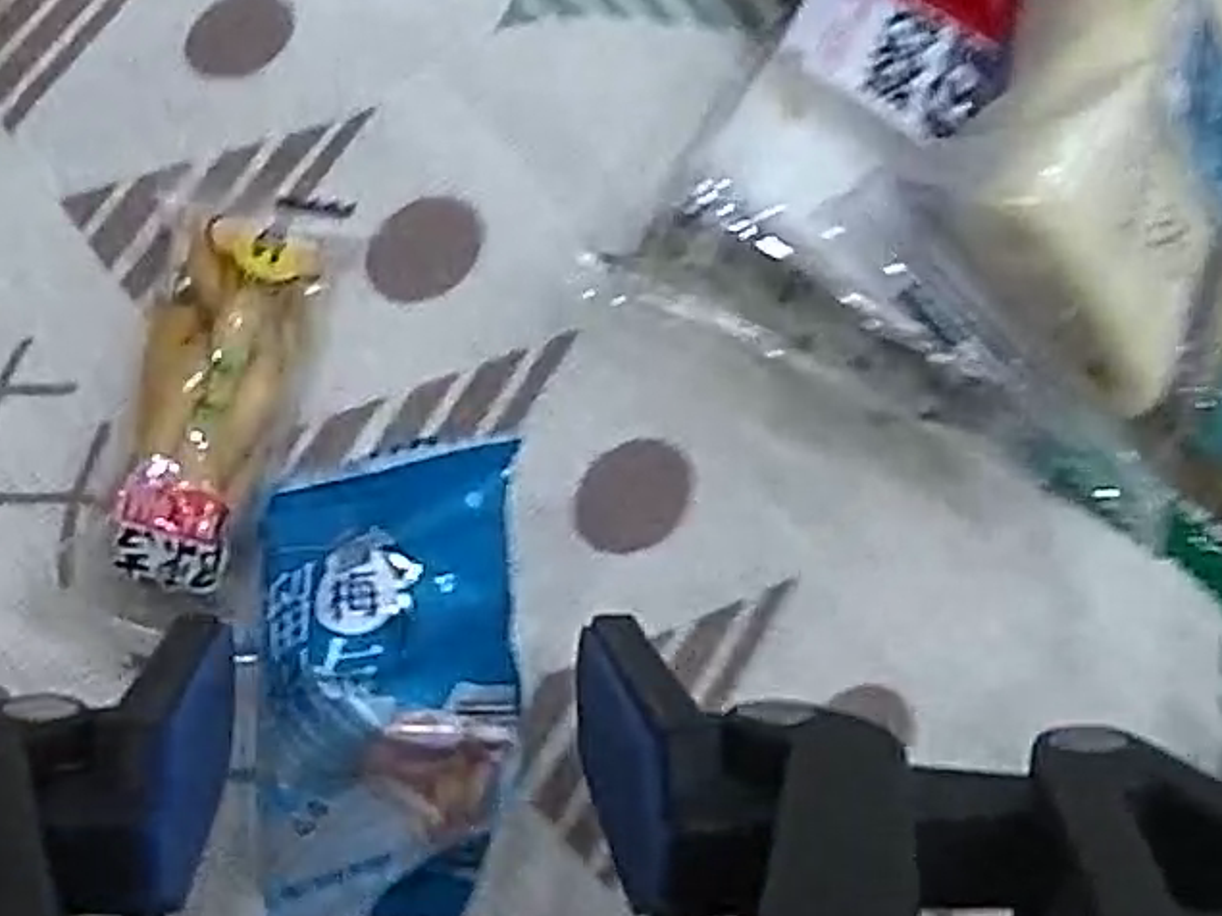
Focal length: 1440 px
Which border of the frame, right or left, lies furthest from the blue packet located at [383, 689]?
Right
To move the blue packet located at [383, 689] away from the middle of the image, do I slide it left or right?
Left
